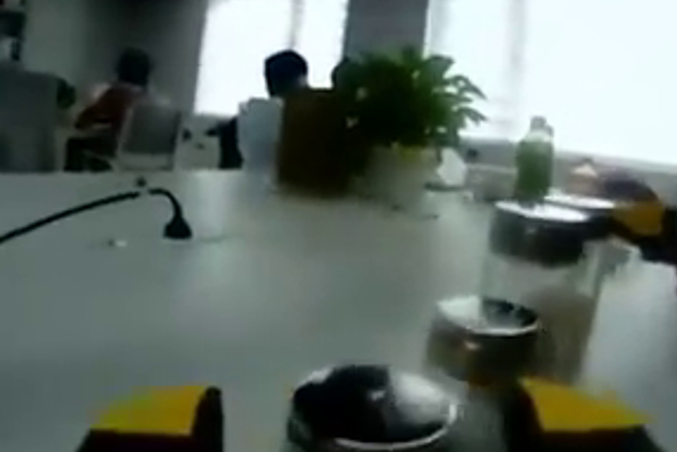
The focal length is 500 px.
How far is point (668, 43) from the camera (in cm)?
212.8
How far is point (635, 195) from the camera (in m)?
0.884
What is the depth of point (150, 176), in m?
1.121
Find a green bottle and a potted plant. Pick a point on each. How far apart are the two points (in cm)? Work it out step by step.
Green bottle: at (536, 152), depth ≈ 79.8 cm
Potted plant: at (405, 100), depth ≈ 111.5 cm
Difference in the image plane ≈ 23.5 cm
Depth difference = 111.5 − 79.8 = 31.7 cm
Straight-line distance = √(difference in the image plane² + depth difference²) = √(23.5² + 31.7²) = 39.5 cm
